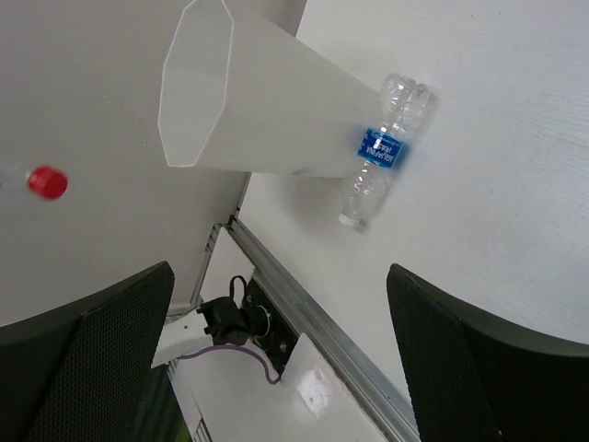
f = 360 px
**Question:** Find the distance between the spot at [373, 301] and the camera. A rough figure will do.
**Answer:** 57cm

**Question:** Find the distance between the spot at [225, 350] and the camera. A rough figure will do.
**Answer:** 91cm

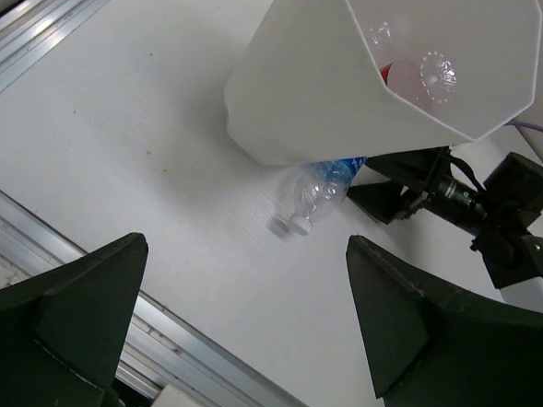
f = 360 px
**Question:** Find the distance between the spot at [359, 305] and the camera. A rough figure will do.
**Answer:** 13cm

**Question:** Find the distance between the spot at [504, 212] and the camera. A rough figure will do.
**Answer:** 46cm

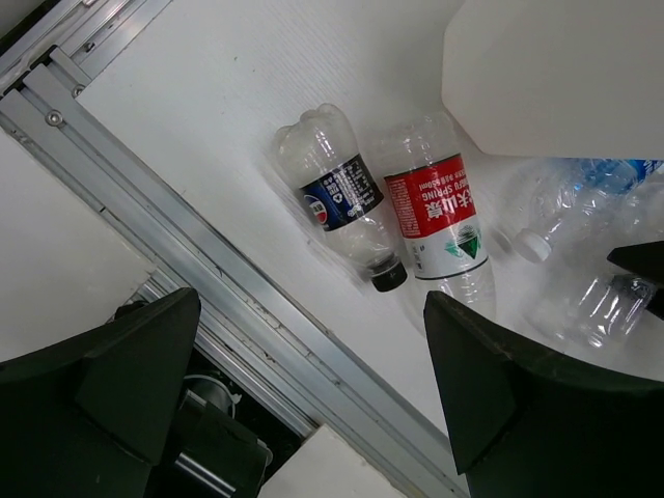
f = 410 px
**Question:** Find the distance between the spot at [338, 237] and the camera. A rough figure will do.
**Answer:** 32cm

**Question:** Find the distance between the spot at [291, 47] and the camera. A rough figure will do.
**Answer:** 34cm

